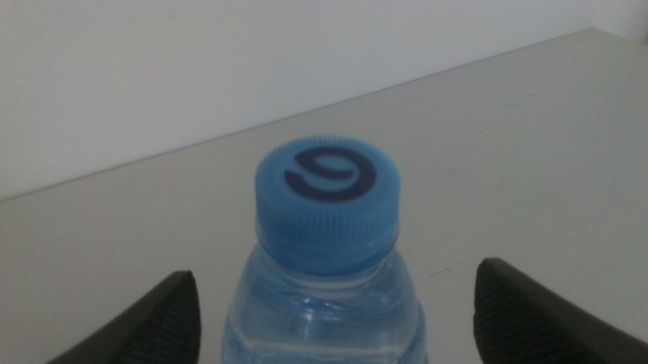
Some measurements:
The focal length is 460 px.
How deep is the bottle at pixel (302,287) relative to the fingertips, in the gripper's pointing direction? 13.3 cm
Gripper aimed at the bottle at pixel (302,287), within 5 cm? No
